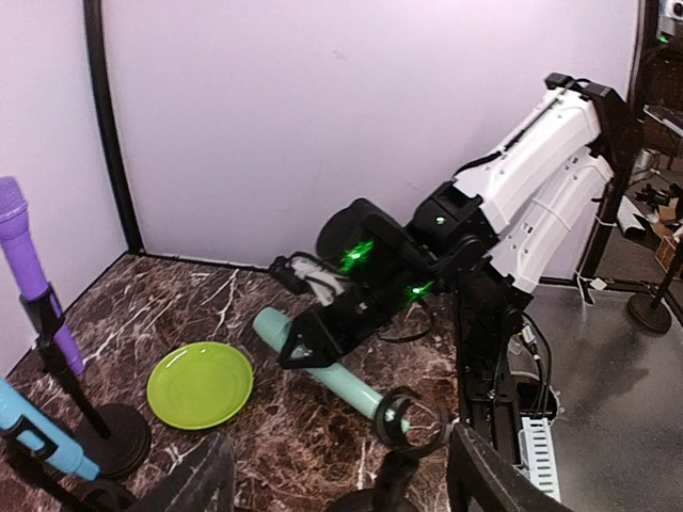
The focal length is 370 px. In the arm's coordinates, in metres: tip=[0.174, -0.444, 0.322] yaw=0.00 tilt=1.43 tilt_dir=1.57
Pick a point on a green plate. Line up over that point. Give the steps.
Green plate: pixel (200, 384)
Spot straight below the gripper: below the image
Gap right in the image ≈ -0.186 m
Gap up in the image ≈ 0.248 m
Image right, in the arm's axes = (cos(yaw), sin(yaw)) = (cos(0.00), sin(0.00)) = (1.000, 0.000)
Image up, in the arm's axes = (-sin(yaw), cos(yaw)) = (0.000, 1.000)
Move = gap right × image right + gap up × image up = -0.186 × (1.000, 0.000) + 0.248 × (0.000, 1.000) = (-0.186, 0.248) m
Goal = tip + move = (0.174, -0.444) + (-0.186, 0.248) = (-0.012, -0.196) m
Length of the move = √((-0.186)² + 0.248²) = 0.310 m
Lined up before the move (within 0.02 m)? 0.310 ≥ 0.02, so no
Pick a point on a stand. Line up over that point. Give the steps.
Stand: pixel (114, 436)
Spot straight below the gripper: below the image
Gap right in the image ≈ -0.277 m
Gap up in the image ≈ 0.139 m
Image right, in the arm's axes = (cos(yaw), sin(yaw)) = (cos(0.00), sin(0.00)) = (1.000, 0.000)
Image up, in the arm's axes = (-sin(yaw), cos(yaw)) = (0.000, 1.000)
Move = gap right × image right + gap up × image up = -0.277 × (1.000, 0.000) + 0.139 × (0.000, 1.000) = (-0.277, 0.139) m
Goal = tip + move = (0.174, -0.444) + (-0.277, 0.139) = (-0.103, -0.305) m
Length of the move = √((-0.277)² + 0.139²) = 0.310 m
Lined up before the move (within 0.02 m)? 0.310 ≥ 0.02, so no
